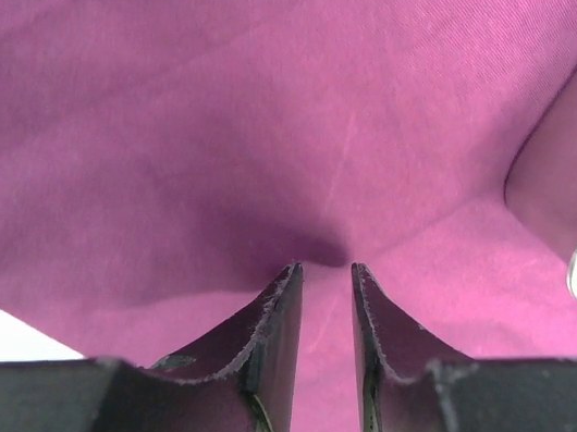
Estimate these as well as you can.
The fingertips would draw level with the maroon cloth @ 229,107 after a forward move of 14mm.
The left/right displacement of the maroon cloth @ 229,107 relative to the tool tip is 25mm to the left.
